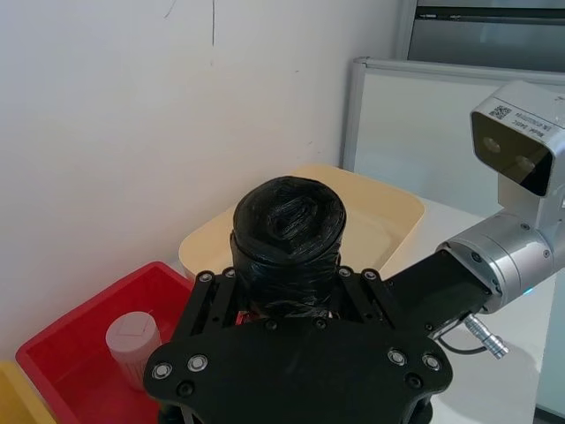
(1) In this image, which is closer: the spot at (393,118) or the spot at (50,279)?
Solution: The spot at (50,279).
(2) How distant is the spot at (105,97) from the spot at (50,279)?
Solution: Roughly 9.1 inches.
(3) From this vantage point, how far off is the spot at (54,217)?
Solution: Roughly 15.8 inches.
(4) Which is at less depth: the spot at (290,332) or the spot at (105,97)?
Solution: The spot at (290,332).
